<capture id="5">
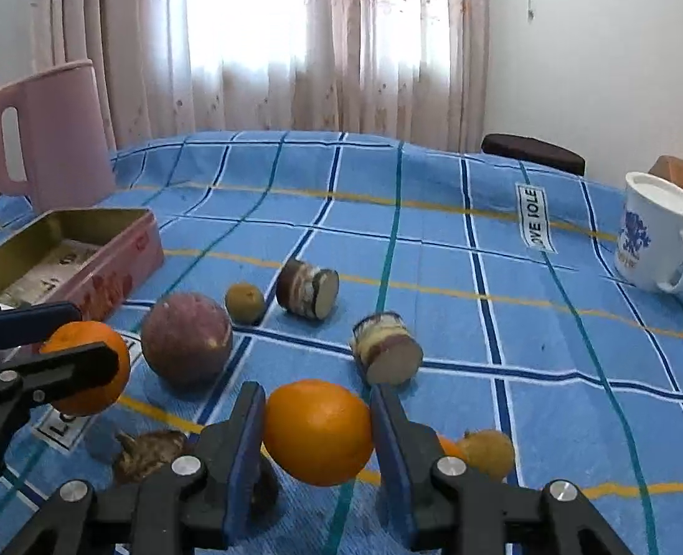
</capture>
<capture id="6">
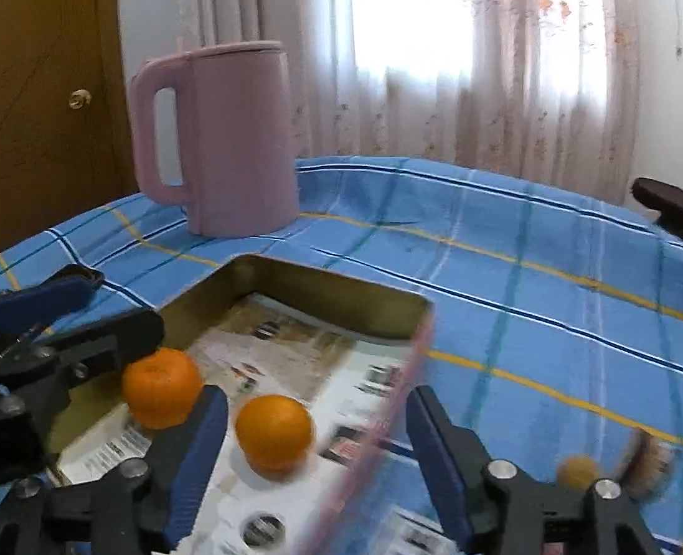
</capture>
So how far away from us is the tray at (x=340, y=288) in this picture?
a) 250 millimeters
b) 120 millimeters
a
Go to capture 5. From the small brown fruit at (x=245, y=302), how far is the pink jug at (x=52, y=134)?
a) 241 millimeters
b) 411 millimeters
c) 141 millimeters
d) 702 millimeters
b
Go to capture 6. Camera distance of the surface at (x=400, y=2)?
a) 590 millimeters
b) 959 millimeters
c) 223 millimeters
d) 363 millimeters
b
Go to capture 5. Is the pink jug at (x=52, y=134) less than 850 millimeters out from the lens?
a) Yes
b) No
a
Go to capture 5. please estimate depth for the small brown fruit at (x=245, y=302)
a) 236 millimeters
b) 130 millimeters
a
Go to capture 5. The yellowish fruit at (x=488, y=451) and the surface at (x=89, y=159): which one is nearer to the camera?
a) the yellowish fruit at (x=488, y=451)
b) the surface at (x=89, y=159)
a
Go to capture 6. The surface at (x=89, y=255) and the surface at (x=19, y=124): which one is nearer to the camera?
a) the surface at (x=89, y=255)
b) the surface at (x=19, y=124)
a
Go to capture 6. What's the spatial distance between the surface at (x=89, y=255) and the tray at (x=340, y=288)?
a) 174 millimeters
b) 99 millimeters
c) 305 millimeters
c
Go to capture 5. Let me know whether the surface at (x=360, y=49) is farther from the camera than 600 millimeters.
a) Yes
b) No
a
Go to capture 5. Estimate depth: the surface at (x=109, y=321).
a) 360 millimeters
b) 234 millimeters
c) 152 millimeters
b
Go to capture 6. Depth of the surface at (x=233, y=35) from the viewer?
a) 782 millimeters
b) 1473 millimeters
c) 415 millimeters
a
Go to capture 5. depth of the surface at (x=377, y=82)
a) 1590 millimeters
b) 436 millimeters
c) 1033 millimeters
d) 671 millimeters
a
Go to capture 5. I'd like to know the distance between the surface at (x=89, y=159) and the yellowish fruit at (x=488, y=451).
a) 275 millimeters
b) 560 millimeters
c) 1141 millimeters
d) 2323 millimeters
b
